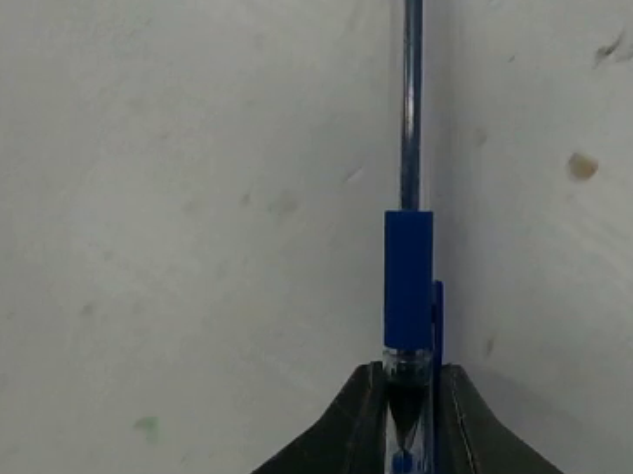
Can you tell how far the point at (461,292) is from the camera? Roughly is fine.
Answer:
16 centimetres
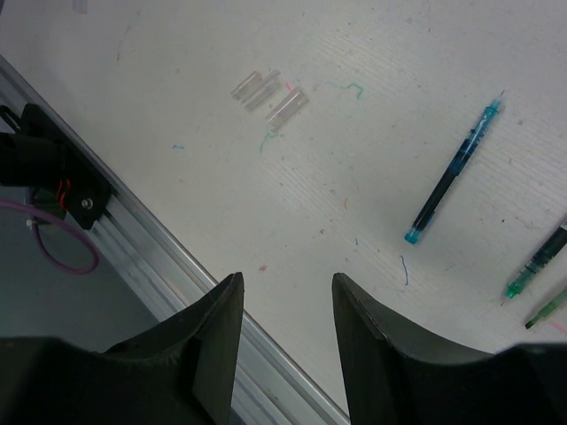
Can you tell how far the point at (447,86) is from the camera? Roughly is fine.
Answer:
25 centimetres
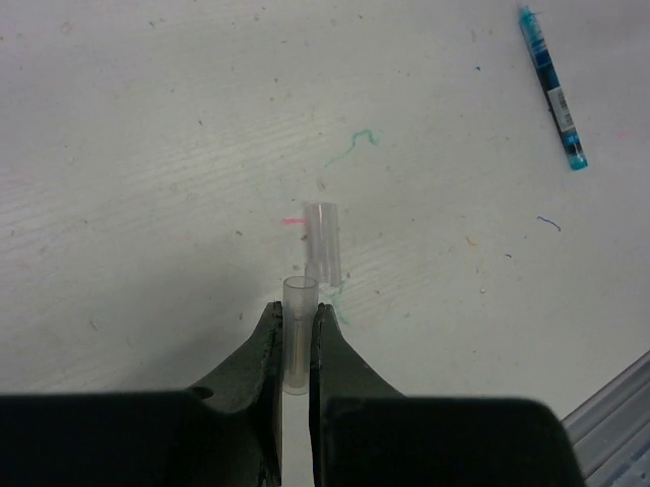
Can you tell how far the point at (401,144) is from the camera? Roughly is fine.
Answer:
23 centimetres
